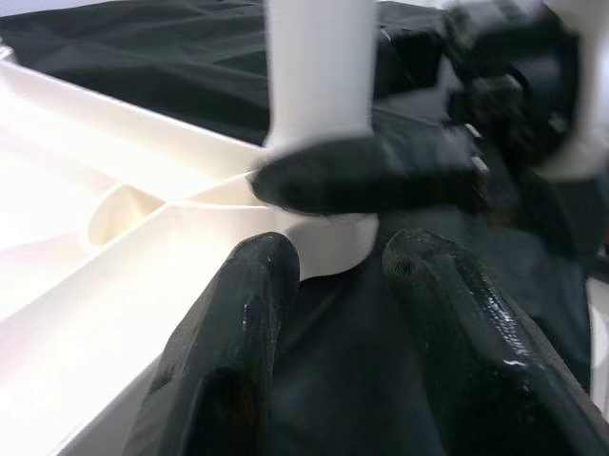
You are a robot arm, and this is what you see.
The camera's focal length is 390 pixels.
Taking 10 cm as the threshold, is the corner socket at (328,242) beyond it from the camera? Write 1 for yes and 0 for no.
1

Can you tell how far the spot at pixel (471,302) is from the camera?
6.3 cm

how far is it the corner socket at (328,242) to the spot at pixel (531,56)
8.8 cm

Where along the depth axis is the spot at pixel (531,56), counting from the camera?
10.8 cm

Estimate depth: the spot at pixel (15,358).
11.5 cm

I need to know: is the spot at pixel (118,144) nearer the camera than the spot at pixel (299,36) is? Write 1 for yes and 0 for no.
0

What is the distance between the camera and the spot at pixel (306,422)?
11.5 cm

